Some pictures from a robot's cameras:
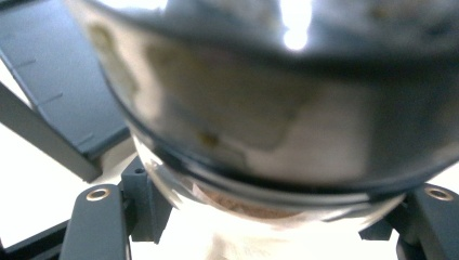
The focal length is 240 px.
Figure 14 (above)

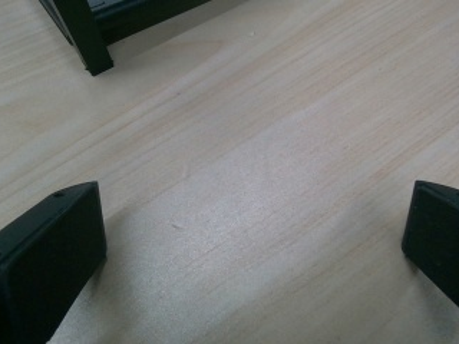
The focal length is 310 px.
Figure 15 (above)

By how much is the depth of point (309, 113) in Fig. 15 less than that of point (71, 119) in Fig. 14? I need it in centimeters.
2.7 centimetres.

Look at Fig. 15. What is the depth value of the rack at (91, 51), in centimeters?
Approx. 14.8 centimetres.

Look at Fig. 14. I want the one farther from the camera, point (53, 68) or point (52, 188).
Point (53, 68).

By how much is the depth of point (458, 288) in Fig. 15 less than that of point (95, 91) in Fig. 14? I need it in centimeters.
11.5 centimetres.

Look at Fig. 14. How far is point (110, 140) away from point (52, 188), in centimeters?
Approx. 4.9 centimetres.

